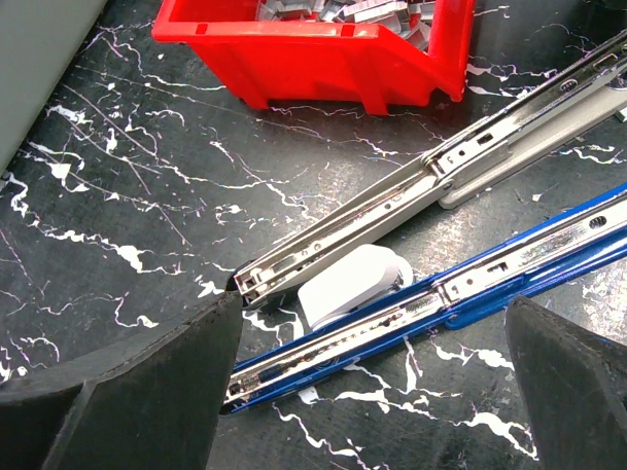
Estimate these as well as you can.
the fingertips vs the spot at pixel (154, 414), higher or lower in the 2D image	higher
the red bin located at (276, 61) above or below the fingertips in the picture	above
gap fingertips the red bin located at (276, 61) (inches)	7.4
